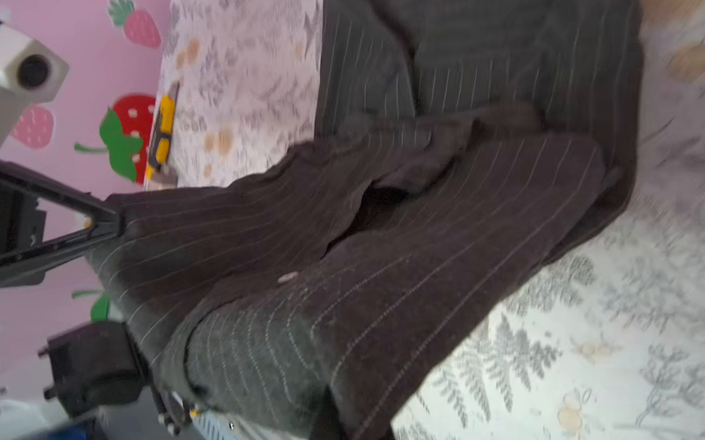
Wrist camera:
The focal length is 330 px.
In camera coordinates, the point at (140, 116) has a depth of 25.3 in.
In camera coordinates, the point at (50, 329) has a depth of 24.5 in.
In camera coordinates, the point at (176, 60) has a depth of 21.7 in.
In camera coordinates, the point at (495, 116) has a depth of 9.0 in.
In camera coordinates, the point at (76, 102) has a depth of 22.3 in.
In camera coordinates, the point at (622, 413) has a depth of 8.0 in.
